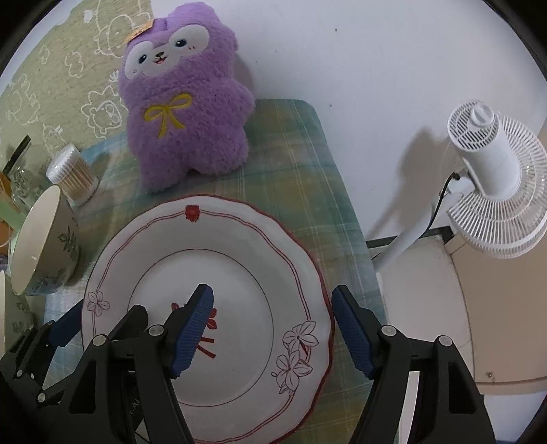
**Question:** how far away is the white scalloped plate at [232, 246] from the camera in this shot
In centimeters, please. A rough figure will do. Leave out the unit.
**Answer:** 14

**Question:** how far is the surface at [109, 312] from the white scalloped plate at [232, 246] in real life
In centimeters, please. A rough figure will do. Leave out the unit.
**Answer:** 11

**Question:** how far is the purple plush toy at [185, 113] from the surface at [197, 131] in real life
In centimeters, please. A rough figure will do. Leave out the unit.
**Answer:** 2

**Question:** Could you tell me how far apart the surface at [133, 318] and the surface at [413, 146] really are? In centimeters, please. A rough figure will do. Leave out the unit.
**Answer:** 55

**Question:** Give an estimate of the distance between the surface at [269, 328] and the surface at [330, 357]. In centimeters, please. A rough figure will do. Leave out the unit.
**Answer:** 4

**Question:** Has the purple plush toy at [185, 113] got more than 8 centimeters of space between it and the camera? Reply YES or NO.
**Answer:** YES

